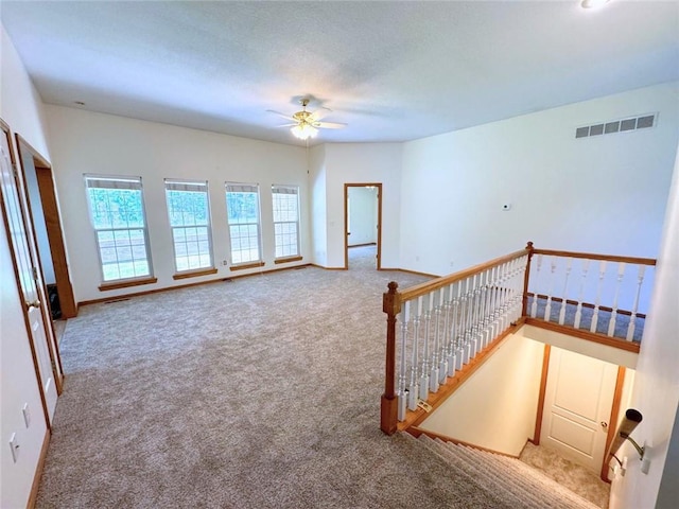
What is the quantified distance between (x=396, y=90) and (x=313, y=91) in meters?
0.98

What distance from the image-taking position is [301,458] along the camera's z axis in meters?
1.69

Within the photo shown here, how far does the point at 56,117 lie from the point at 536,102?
21.3 ft

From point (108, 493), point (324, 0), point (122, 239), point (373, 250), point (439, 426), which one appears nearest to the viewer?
point (108, 493)

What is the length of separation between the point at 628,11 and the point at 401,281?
4279 mm

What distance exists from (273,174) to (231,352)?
14.2 ft

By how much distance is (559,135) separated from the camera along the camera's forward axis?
12.9ft

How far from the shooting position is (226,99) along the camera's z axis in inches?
142

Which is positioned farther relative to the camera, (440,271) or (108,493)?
(440,271)

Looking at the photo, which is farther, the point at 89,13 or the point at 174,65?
the point at 174,65

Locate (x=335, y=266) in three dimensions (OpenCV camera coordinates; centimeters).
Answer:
(-9, 29, 665)

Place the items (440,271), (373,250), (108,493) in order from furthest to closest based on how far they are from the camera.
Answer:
(373,250) → (440,271) → (108,493)

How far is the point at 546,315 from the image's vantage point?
3344mm

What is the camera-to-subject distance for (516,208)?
177 inches

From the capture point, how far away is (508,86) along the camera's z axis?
3.25 metres

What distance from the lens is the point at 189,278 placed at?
5.31 m

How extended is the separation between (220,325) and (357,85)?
331cm

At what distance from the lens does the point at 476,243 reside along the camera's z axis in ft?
16.7

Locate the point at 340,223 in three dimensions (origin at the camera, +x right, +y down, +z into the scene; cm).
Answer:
(1, -72, 653)

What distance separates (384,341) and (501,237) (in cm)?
302

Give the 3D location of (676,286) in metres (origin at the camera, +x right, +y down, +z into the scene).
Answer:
(1.68, 0.16, 1.41)

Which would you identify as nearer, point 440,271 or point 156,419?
point 156,419

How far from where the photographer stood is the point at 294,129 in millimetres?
3672
